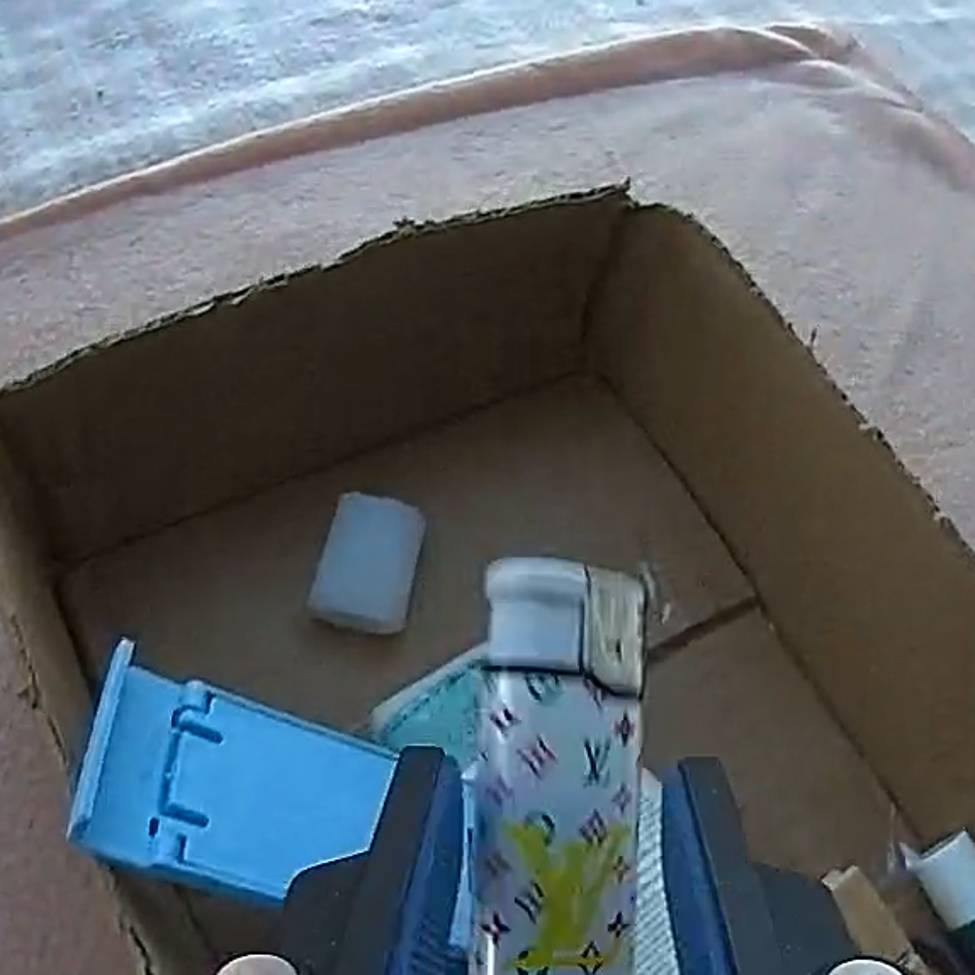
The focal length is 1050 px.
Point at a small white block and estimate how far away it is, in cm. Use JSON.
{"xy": [367, 564], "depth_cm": 22.8}
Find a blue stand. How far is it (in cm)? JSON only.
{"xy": [218, 794], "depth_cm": 15.8}
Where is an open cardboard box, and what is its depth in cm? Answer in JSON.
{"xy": [286, 301], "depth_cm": 20.9}
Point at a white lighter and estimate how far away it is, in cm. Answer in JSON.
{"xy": [557, 879], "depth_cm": 11.5}
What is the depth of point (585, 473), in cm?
26.7
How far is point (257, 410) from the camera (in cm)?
22.7
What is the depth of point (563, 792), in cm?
11.6
